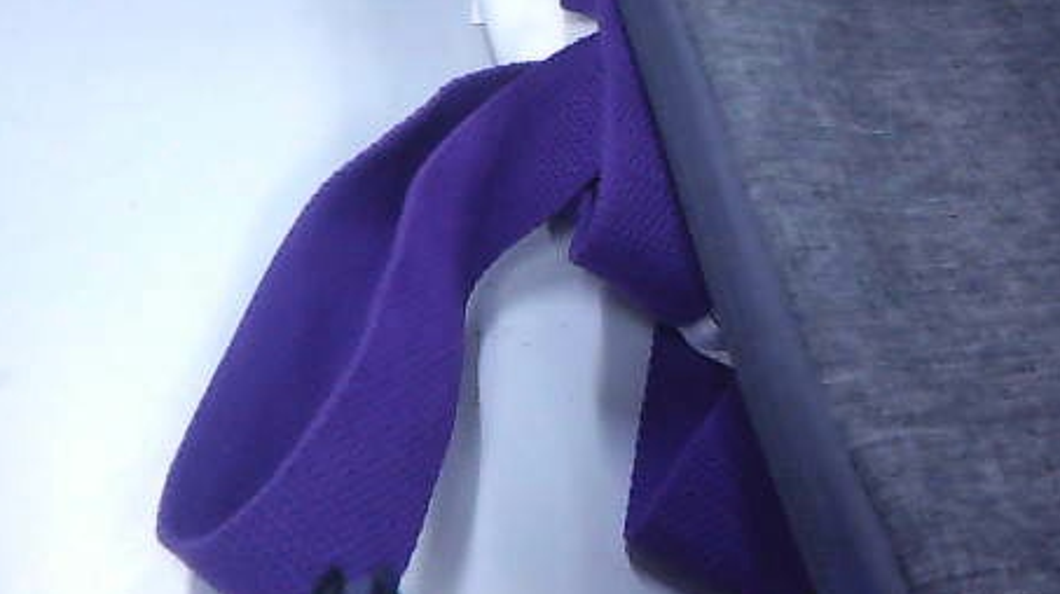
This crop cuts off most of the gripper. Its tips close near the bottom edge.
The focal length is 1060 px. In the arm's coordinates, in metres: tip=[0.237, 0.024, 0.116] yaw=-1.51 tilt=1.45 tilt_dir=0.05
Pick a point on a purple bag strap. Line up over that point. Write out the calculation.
Purple bag strap: at (352, 365)
Where the gripper would land: below the picture
Offset right in the picture ≈ -0.010 m
Offset up in the picture ≈ 0.086 m
Picture right, in the arm's axes = (cos(yaw), sin(yaw)) = (cos(-1.51), sin(-1.51)) = (0.061, -0.998)
Picture up, in the arm's axes = (-sin(yaw), cos(yaw)) = (0.998, 0.061)
Move = offset right × picture right + offset up × picture up = -0.010 × (0.061, -0.998) + 0.086 × (0.998, 0.061) = (0.085, 0.015) m
Goal = tip + move = (0.237, 0.024) + (0.085, 0.015) = (0.322, 0.039) m
Distance to move = √(0.085² + 0.015²) = 0.086 m
Lined up to begin with (within 0.02 m)? 0.086 ≥ 0.02, so no
